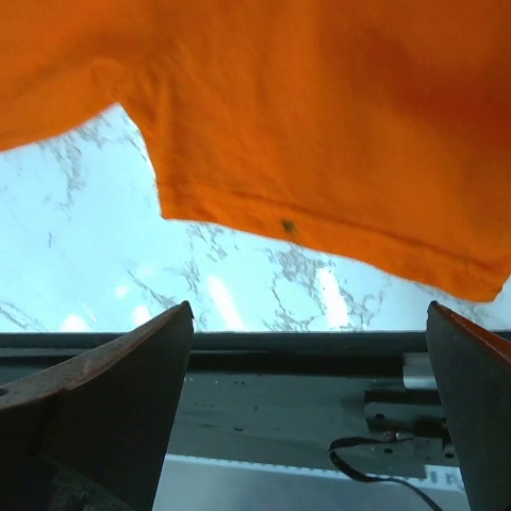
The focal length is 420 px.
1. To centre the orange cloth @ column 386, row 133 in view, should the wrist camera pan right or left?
Right.
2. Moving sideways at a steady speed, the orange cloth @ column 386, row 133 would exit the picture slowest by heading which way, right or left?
Left.
